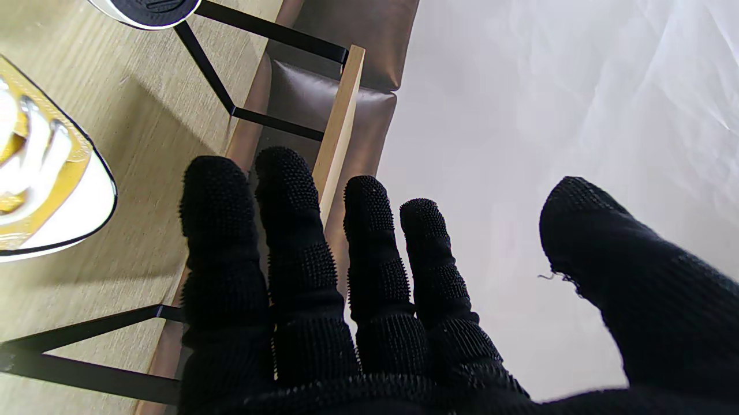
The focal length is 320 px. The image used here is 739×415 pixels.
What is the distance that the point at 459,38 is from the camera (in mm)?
535

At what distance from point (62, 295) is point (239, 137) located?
28.5cm

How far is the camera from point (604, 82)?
22.29 inches

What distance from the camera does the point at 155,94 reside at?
27.1cm

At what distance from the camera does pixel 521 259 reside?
0.51 meters

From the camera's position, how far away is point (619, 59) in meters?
0.58

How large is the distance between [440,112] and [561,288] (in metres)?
0.35

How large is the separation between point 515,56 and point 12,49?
60.4 centimetres

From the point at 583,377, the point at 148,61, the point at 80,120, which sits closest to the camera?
the point at 80,120

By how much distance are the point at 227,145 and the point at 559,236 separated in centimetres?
46.1

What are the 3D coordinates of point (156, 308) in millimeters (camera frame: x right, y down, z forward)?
(-259, 121, 367)

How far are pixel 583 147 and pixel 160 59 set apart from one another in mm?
606

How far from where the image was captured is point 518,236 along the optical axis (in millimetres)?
509

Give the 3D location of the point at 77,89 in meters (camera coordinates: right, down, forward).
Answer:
(-0.190, -0.073, 0.197)

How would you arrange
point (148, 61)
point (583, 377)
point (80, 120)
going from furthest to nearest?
point (583, 377), point (148, 61), point (80, 120)

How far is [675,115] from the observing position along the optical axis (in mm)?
584

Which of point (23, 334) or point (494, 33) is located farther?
point (494, 33)

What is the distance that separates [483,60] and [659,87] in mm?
355

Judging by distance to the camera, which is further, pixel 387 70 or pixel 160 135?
pixel 387 70

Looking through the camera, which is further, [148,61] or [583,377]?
[583,377]

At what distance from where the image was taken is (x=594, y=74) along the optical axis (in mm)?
565

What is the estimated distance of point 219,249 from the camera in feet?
0.26

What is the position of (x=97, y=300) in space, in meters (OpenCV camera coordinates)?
(-0.241, 0.082, 0.269)
